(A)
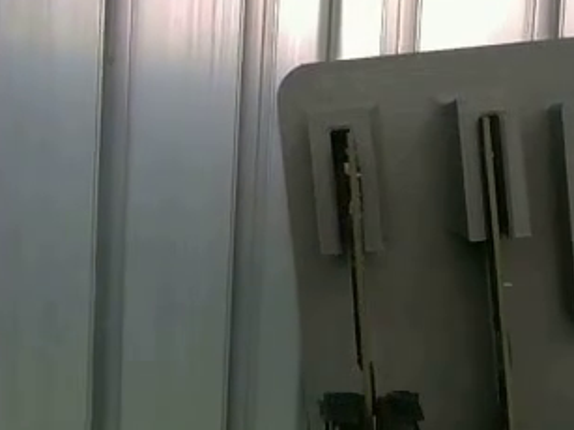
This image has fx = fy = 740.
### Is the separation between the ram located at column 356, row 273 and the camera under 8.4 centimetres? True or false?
false

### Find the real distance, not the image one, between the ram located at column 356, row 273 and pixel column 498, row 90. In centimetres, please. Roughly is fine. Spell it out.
six centimetres

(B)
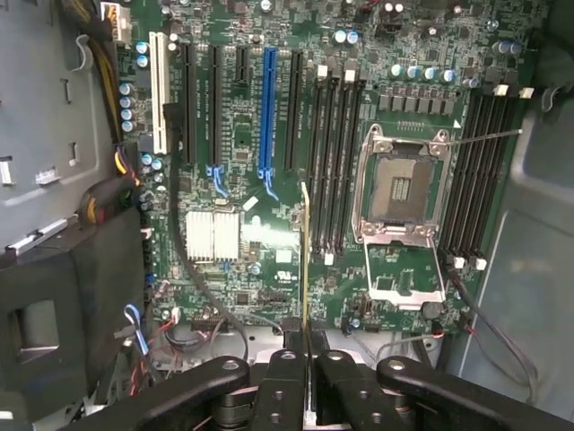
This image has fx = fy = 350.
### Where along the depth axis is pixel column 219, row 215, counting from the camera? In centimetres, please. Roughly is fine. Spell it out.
thirty centimetres

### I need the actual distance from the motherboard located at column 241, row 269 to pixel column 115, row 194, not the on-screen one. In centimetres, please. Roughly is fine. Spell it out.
thirteen centimetres

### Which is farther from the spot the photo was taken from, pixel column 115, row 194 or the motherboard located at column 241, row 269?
the motherboard located at column 241, row 269

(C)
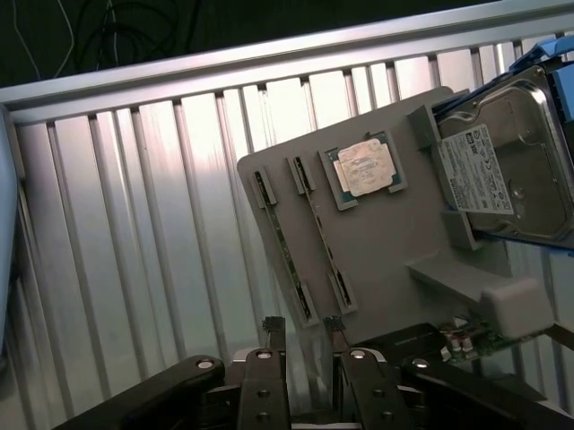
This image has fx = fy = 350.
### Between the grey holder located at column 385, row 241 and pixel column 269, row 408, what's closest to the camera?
pixel column 269, row 408

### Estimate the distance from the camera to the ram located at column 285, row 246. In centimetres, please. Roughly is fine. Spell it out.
thirty-two centimetres

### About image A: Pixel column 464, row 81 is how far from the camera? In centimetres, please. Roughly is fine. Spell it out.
twenty centimetres

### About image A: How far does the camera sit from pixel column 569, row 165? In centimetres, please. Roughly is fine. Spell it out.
eighteen centimetres

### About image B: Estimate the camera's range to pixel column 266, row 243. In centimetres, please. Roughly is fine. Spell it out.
thirty-one centimetres

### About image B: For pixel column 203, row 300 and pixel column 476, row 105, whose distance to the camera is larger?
pixel column 203, row 300

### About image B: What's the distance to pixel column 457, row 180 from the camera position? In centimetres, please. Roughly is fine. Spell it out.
thirty centimetres

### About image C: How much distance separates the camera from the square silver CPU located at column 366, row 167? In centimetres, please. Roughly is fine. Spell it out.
thirty-one centimetres

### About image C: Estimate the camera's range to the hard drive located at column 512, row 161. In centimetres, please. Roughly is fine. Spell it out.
twenty-one centimetres

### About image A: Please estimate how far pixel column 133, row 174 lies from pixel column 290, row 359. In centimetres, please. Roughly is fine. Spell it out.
seven centimetres

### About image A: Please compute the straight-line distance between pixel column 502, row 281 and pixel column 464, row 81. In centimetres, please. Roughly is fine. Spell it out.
six centimetres

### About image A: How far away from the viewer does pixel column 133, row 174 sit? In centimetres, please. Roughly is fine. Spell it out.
twenty-one centimetres

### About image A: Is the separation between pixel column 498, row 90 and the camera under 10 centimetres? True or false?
false

